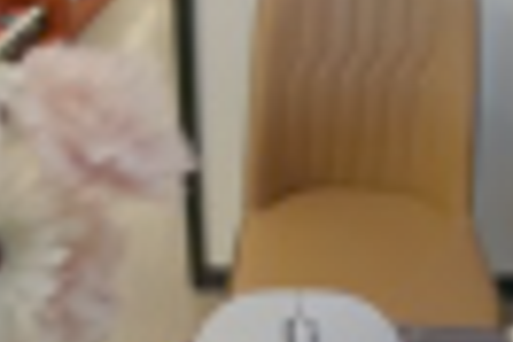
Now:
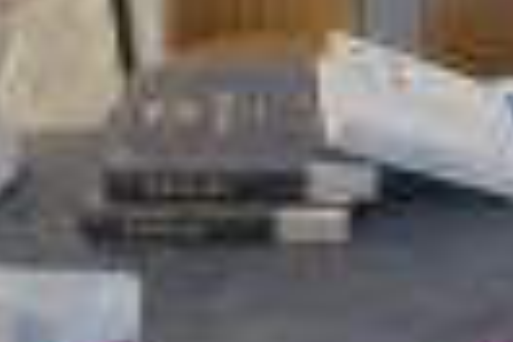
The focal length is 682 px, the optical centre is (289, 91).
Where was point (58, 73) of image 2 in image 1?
hidden
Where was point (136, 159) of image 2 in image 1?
out of view
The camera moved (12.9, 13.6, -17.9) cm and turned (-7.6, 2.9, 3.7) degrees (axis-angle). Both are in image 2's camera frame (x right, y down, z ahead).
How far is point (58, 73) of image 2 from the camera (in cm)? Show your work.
In image 1: hidden, so can't triangulate
Estimated depth: about 251.9 cm
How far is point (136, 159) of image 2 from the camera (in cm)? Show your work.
In image 1: out of view, so can't triangulate
Estimated depth: about 57.9 cm
